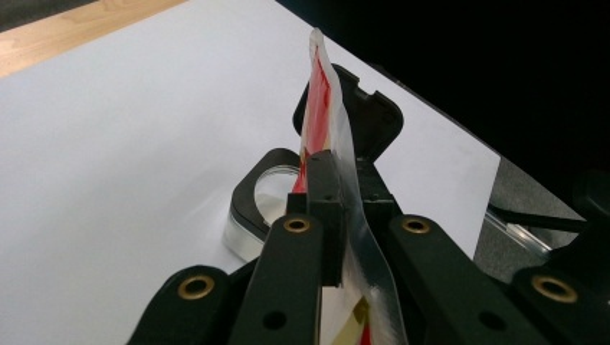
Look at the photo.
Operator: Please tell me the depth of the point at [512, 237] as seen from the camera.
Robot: It's 134.7 cm away.
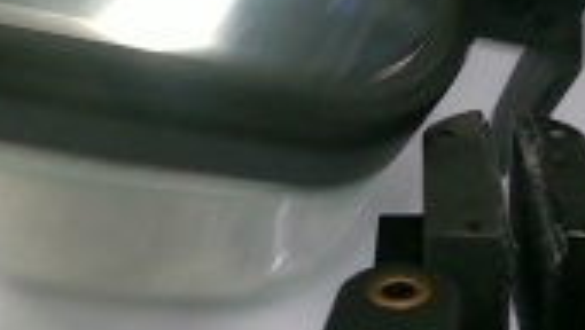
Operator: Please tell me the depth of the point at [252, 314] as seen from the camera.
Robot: It's 15.8 cm away.
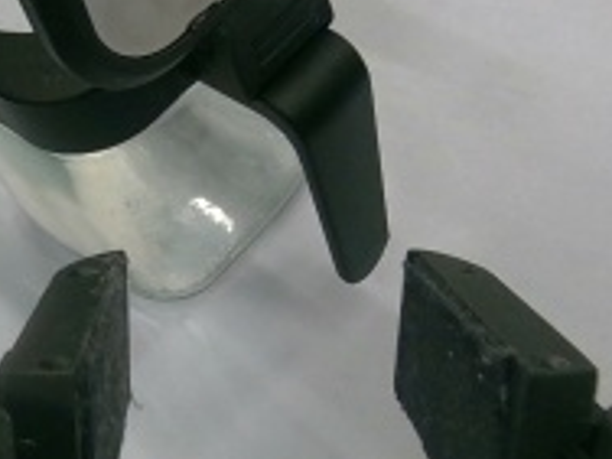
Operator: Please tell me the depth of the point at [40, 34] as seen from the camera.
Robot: It's 8.4 cm away.
